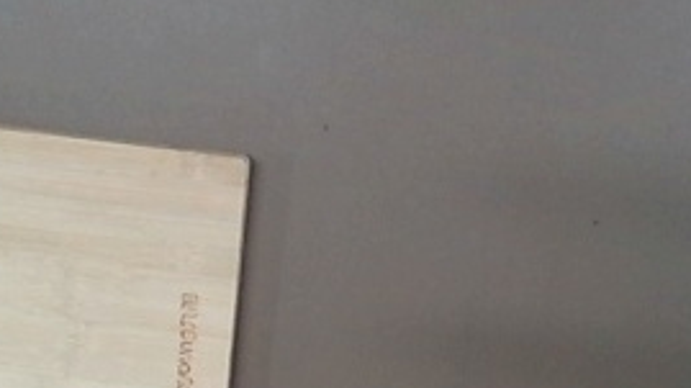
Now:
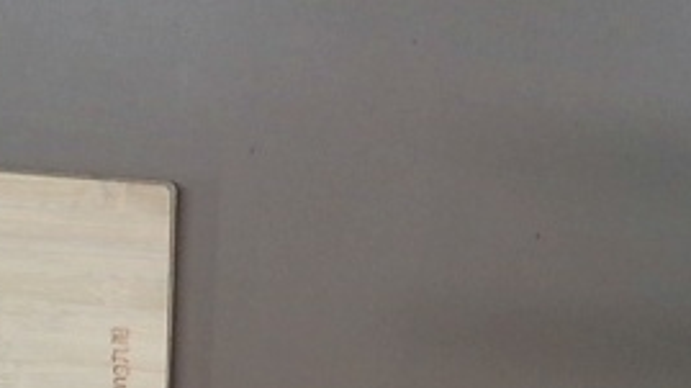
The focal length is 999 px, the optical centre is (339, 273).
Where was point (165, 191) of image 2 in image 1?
[241, 163]
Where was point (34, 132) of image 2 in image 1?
[117, 101]
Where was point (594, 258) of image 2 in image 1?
[649, 245]
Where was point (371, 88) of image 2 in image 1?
[443, 73]
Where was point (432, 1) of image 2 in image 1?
out of view
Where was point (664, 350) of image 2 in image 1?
out of view
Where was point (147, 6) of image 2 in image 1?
out of view
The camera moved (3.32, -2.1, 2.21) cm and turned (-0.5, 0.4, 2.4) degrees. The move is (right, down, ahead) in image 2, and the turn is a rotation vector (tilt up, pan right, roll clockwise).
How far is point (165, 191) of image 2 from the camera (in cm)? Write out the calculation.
Match in image 1: (241, 163)
Lens distortion: small
With the camera's turn undone = (241, 163) rotated by (0.5, -0.4, -2.4) degrees = (229, 158)
Parallax in x = 229 − 165 = 64 px
Pixels from centre = 229 − 339 = -110 px
Depth = (focal length × move right − pixels from centre × move ahead) ÷ parallax = (999 × 3.32 − (-110) × 2.21) ÷ 64 = (3316.68 − (-243.1)) ÷ 64 = 3559.78 ÷ 64 = 55.6 cm
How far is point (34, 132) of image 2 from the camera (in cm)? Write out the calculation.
Match in image 1: (117, 101)
Lens distortion: small
With the camera's turn undone = (117, 101) rotated by (0.5, -0.4, -2.4) degrees = (102, 101)
Parallax in x = 102 − 34 = 68 px
Pixels from centre = 102 − 339 = -237 px
Depth = (focal length × move right − pixels from centre × move ahead) ÷ parallax = (999 × 3.32 − (-237) × 2.21) ÷ 68 = (3316.68 − (-523.77)) ÷ 68 = 3840.45 ÷ 68 = 56.5 cm
